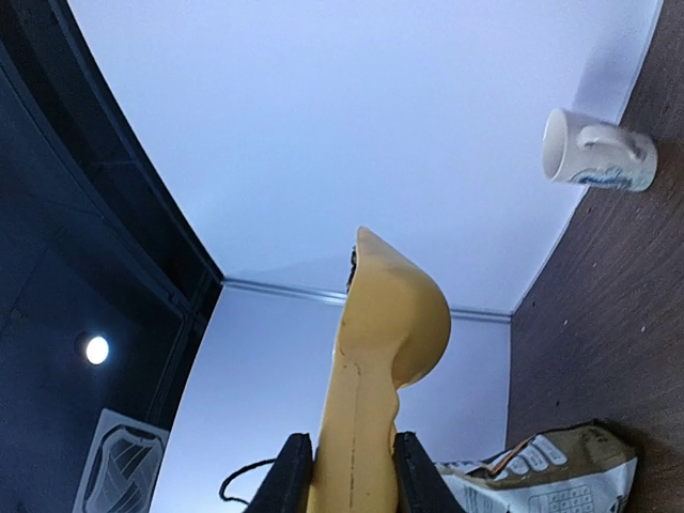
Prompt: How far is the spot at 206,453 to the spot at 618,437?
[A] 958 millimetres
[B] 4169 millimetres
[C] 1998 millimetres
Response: A

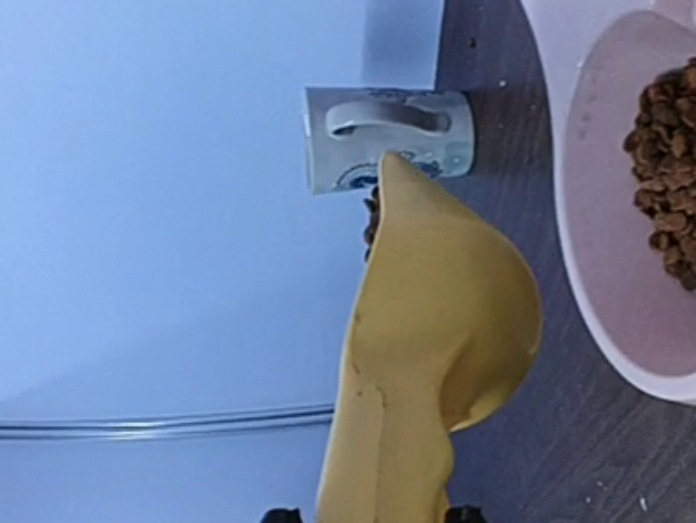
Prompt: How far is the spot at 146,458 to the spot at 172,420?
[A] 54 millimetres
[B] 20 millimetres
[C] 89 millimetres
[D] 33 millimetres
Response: C

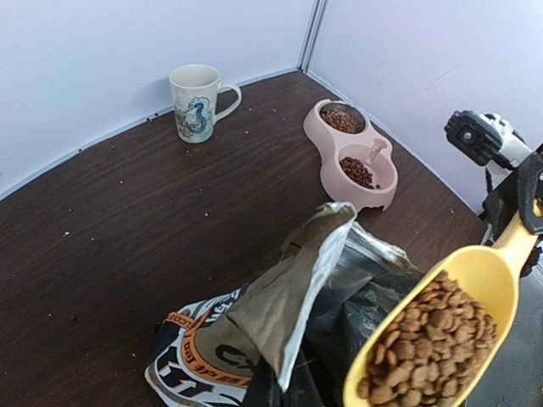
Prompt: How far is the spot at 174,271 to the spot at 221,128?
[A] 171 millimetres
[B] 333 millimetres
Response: B

